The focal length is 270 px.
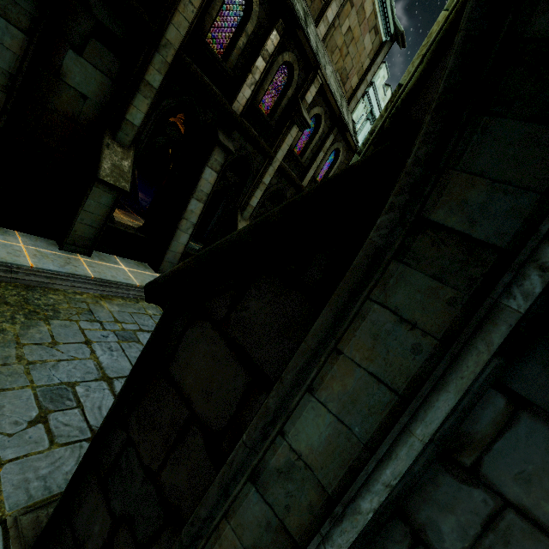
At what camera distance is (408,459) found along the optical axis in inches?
34.2

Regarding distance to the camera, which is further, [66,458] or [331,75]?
[331,75]

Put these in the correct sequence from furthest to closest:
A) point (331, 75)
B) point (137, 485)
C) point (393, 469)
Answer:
point (331, 75) > point (137, 485) > point (393, 469)

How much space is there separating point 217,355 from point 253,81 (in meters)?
9.58

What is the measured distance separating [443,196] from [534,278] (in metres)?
0.35

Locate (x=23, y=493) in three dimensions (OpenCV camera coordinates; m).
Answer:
(-2.32, 2.03, 2.54)

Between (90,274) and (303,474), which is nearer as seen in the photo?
(303,474)

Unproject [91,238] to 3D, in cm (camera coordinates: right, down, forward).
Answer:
(-463, -92, 694)

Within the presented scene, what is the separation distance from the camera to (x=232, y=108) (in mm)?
8328

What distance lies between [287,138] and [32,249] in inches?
340

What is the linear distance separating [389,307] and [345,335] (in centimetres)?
20

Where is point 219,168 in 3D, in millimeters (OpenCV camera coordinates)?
(-1795, -3437, 8906)

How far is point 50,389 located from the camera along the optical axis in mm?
3604

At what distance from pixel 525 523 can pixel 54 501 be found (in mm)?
3582

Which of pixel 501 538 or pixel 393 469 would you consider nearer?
pixel 393 469

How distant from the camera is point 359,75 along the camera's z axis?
13.8 m

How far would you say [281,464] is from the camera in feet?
3.59

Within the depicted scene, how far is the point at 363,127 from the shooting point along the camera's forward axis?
20656mm

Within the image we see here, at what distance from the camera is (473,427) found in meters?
1.10

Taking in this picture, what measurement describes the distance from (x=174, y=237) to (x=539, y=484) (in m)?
8.95

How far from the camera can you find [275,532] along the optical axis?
1.05 m

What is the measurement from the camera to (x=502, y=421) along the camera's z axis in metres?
1.06

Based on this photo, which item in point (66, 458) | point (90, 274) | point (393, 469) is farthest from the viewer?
point (90, 274)
